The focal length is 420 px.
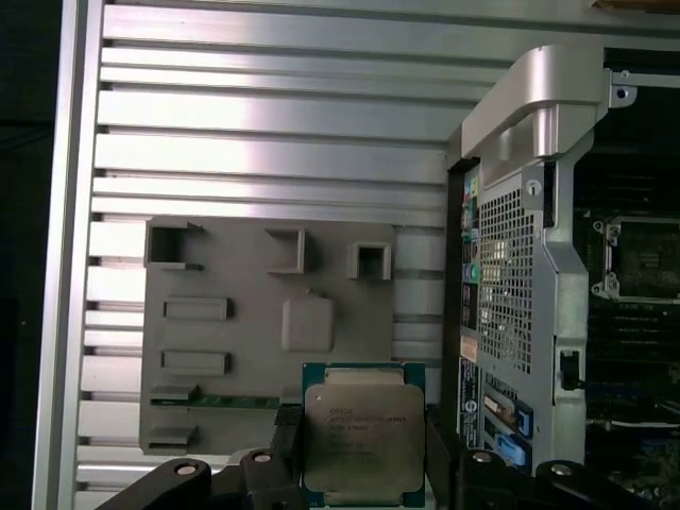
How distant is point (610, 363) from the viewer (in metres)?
0.364

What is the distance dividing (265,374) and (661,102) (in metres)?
0.342

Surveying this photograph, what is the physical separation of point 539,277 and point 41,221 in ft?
4.452

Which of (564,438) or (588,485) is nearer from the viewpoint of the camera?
(588,485)

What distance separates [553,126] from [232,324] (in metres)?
0.285

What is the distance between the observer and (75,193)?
38.0cm

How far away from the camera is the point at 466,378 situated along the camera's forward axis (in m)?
0.362

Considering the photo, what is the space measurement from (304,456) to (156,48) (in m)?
0.385

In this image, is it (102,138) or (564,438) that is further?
(102,138)

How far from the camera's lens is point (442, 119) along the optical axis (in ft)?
1.270

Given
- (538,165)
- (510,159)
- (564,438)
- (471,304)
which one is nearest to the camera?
(564,438)

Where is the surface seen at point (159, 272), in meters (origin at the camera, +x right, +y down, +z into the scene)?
(-0.157, 0.011, 0.370)

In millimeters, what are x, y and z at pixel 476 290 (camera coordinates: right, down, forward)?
(109, 24, 330)

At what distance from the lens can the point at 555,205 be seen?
231 mm

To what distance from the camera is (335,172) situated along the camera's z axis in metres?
0.384

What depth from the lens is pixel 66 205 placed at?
37.7 cm

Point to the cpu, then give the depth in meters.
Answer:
(361, 429), 0.149 meters

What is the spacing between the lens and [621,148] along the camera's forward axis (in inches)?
14.05
